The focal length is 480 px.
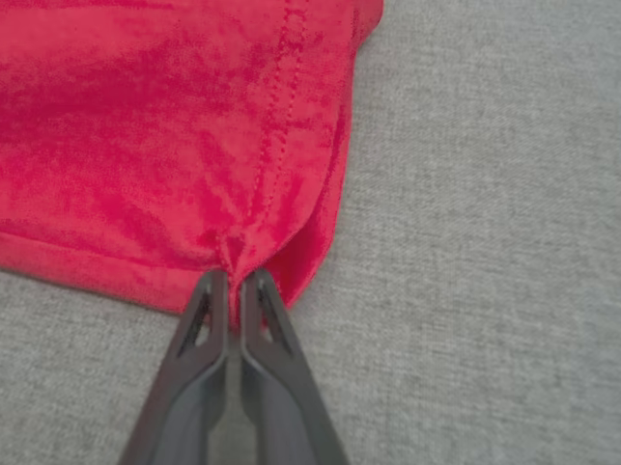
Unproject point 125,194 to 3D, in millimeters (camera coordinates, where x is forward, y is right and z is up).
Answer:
(112, -46, 10)

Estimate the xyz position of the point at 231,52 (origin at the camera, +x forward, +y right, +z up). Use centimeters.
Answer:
(11.8, -2.0, 4.5)

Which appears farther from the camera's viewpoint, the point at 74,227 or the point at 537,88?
the point at 537,88

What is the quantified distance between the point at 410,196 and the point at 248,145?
0.04 metres

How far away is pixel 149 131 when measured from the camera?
116 mm

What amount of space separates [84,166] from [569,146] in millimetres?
129

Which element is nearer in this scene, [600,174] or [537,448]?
[537,448]

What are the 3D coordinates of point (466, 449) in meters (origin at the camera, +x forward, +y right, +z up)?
(0.093, 0.028, -0.040)

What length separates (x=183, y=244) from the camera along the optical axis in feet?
0.35

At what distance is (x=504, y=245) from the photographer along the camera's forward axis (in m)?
0.12

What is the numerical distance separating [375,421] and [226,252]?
0.05 m

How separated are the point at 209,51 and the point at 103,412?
87 mm

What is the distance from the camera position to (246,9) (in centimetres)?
11.8

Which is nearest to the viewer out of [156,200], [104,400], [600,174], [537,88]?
[104,400]

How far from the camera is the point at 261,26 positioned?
0.391 ft

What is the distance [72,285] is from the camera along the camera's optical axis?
105 mm

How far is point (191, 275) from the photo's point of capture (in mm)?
105

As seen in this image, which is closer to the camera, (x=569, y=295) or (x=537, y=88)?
(x=569, y=295)

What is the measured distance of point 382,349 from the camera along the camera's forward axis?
4.01 inches

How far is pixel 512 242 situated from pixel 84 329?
0.10 meters

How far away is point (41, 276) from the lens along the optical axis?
0.11 metres

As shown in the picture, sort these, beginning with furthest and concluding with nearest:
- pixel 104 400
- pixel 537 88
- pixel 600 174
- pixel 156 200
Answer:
1. pixel 537 88
2. pixel 600 174
3. pixel 156 200
4. pixel 104 400

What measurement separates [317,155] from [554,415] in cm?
7.3
